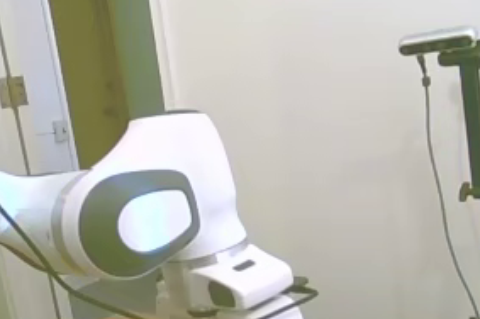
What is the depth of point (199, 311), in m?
0.634
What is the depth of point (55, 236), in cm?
56.5
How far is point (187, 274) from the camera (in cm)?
60.9
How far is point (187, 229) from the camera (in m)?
0.565
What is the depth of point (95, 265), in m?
0.539
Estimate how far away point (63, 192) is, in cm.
56.4
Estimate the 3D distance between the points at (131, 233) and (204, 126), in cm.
12.8
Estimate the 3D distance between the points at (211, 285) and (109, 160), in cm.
14.0
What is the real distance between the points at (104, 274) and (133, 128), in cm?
13.4
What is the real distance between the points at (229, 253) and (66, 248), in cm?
14.6
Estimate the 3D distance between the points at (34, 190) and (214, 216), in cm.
16.5
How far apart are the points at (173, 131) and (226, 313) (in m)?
0.167
